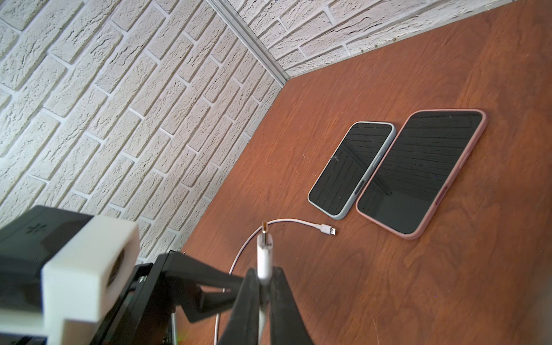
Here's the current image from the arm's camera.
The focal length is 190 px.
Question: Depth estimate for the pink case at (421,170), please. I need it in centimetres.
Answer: 22 cm

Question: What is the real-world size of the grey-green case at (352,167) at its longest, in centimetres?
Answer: 15 cm

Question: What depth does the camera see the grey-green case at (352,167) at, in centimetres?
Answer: 29 cm

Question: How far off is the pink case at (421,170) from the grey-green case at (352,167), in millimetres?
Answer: 86 mm

